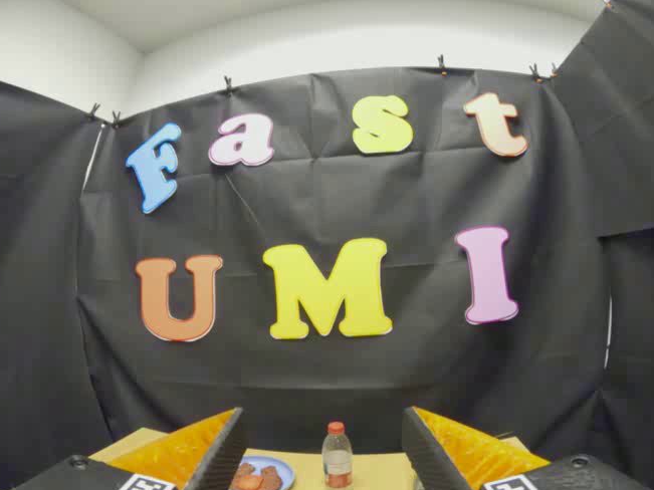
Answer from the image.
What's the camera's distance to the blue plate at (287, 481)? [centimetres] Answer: 53.6
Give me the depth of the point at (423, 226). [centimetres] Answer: 89.9
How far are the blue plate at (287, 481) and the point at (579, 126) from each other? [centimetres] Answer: 152.0
